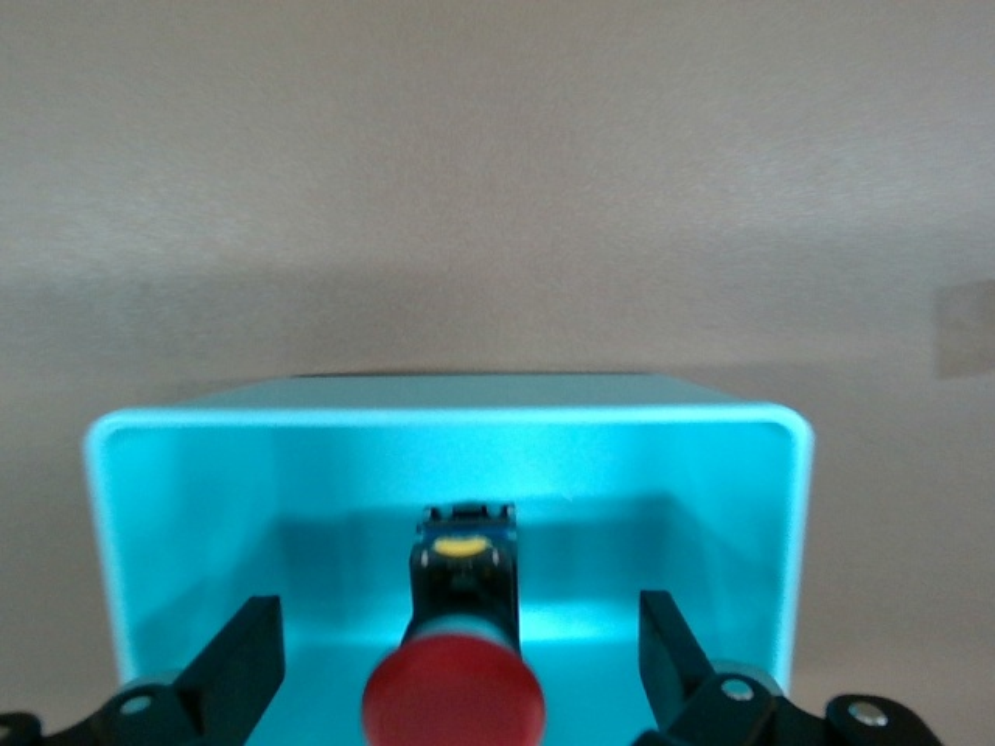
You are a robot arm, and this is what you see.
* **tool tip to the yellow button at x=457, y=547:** 2.6 cm
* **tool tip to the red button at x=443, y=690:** 4.6 cm
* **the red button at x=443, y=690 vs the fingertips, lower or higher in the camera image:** lower
